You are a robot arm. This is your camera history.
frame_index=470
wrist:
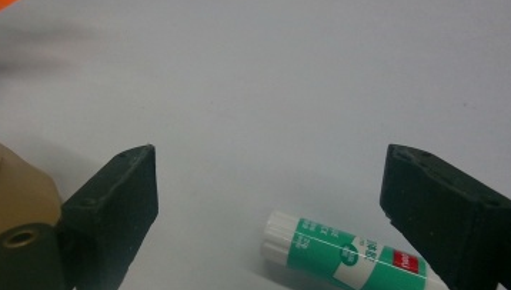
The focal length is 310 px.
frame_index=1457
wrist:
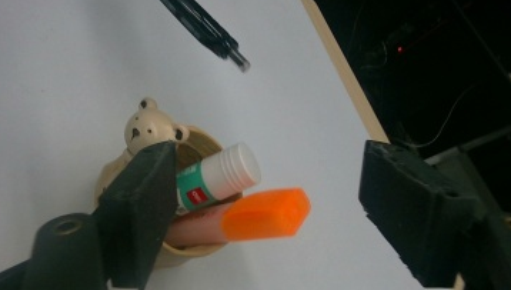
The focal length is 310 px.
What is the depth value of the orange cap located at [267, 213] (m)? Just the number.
0.141
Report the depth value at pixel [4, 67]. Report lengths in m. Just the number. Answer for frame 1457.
0.214
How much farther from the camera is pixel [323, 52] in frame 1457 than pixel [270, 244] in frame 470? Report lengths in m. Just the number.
0.373
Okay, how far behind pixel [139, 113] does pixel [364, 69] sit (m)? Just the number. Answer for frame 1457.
1.677
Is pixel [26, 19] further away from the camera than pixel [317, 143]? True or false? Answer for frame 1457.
false
